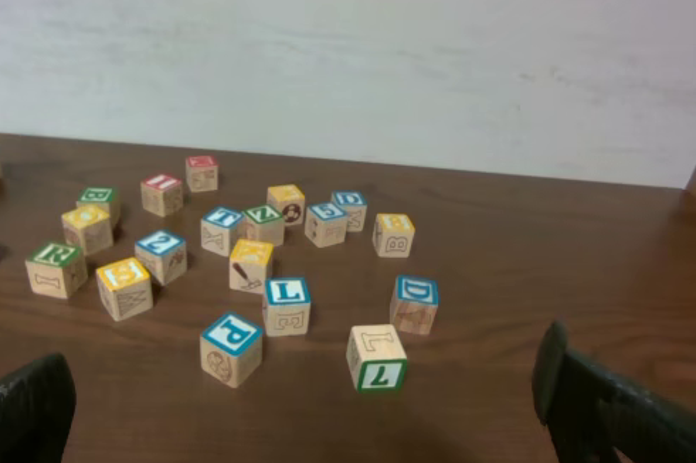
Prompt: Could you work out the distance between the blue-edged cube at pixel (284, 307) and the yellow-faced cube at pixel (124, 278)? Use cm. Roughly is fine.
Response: Somewhere around 12 cm.

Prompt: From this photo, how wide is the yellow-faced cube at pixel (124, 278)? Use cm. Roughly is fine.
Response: Close to 3 cm.

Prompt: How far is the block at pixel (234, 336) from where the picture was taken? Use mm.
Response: Maybe 286 mm.

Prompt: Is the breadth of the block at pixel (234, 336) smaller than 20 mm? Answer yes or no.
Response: no

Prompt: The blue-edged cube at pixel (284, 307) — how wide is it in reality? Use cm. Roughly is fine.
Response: Close to 3 cm.

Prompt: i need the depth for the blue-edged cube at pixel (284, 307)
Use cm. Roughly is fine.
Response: It's 32 cm away.

